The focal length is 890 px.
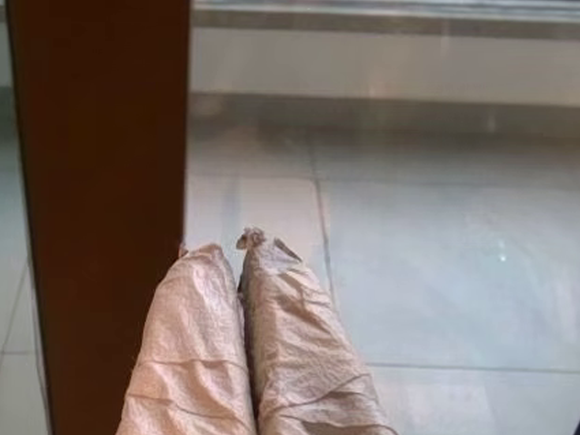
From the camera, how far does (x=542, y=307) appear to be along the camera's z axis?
64.3 centimetres

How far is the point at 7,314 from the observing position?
516 millimetres

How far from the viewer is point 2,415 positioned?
57.5 cm

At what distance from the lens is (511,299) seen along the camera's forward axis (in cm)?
63.6

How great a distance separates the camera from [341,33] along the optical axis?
1.632 feet

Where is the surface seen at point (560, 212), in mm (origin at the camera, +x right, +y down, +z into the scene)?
(167, -1, 596)

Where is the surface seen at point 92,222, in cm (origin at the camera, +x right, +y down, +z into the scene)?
(-10.5, 0.3, 46.0)

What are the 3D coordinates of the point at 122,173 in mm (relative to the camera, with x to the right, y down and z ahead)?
(-85, -21, 445)

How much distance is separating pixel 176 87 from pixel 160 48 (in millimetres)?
21

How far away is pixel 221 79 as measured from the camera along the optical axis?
49.9 centimetres

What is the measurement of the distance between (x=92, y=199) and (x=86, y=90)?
6.2 cm

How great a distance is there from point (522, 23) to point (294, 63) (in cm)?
12.4

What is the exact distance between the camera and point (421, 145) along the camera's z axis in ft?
1.82

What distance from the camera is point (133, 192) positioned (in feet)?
1.49

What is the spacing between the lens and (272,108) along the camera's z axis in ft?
1.71
